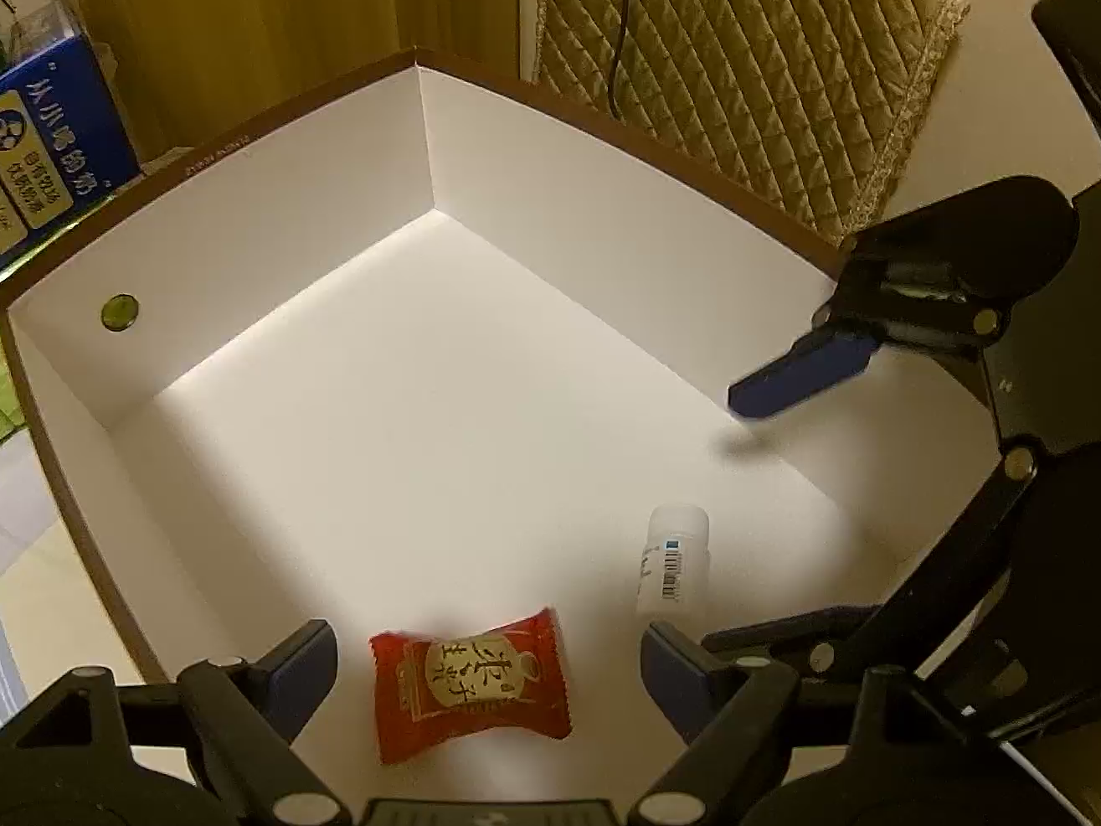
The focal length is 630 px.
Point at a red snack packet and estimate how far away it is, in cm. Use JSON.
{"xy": [439, 689], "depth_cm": 20.9}
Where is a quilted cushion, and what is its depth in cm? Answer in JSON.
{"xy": [788, 69], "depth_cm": 43.2}
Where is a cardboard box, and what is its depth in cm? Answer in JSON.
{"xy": [34, 148], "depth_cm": 20.8}
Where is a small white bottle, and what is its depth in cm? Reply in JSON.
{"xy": [671, 587], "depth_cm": 23.4}
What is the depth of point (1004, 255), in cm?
11.3
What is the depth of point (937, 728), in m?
0.070
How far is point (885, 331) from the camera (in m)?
0.150
